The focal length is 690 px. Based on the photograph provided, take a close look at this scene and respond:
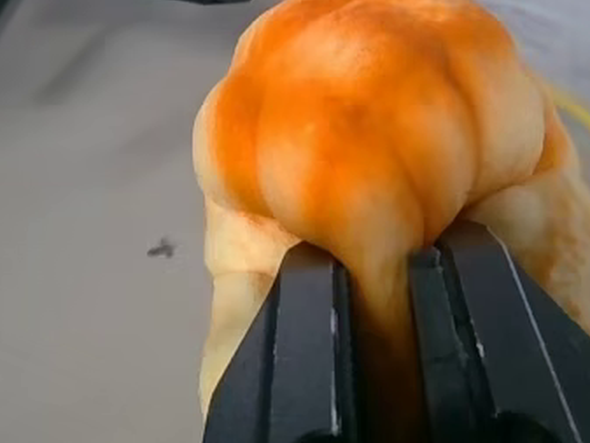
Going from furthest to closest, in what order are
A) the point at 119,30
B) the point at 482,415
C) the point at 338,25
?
the point at 119,30
the point at 338,25
the point at 482,415

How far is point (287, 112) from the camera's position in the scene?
0.081 meters

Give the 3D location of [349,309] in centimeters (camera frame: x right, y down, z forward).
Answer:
(0.6, 0.9, 7.4)

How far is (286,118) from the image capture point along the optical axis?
80 millimetres

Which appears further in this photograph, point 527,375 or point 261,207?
point 261,207

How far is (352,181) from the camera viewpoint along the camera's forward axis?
3.01 inches

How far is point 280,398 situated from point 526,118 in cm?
4.9

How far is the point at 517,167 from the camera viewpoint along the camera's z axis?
3.48 inches

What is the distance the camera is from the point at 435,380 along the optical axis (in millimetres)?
65

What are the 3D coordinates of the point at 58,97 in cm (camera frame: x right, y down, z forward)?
(-8.4, -4.5, 24.9)

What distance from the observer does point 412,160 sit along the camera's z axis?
0.079 metres

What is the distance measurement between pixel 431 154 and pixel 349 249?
14 millimetres

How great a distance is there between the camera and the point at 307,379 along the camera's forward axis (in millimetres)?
64

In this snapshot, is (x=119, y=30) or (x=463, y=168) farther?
(x=119, y=30)

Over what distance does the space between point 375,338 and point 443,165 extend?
21 millimetres

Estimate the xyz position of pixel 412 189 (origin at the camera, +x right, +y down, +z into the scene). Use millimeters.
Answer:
(14, -4, 79)

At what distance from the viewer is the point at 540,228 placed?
0.090 meters

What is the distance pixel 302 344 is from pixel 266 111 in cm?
3.0

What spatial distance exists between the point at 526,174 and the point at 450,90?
1.8 cm

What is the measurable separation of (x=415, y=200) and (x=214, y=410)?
3.3 cm

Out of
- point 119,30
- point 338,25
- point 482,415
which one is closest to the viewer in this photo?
point 482,415

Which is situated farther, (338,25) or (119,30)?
(119,30)

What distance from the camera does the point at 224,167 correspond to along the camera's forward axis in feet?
0.289
